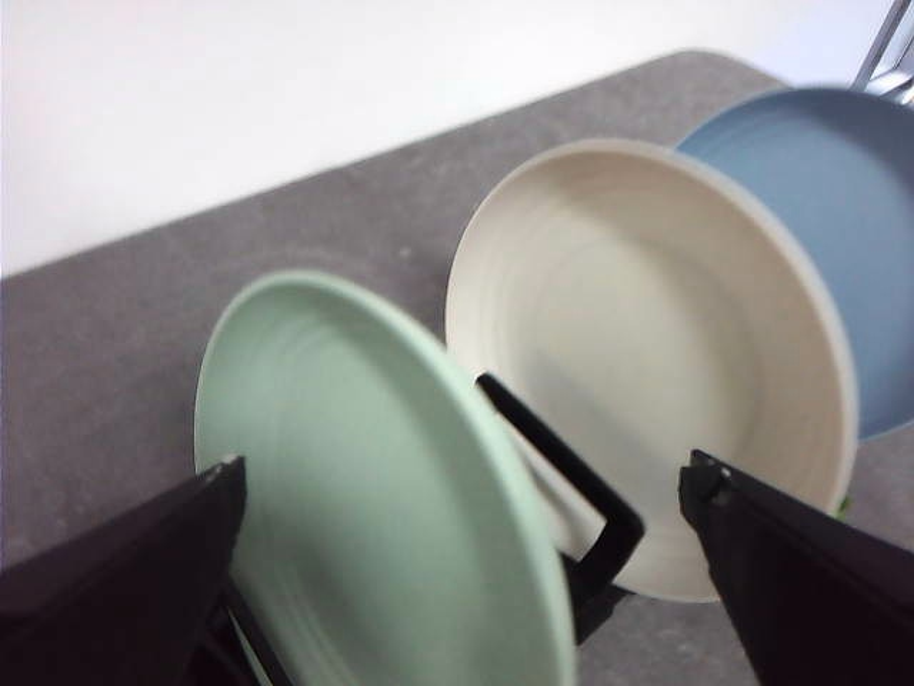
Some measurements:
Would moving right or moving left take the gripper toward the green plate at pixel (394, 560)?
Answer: left
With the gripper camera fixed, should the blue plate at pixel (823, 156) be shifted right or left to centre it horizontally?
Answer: left
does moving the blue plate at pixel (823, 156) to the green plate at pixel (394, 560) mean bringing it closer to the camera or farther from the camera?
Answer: closer
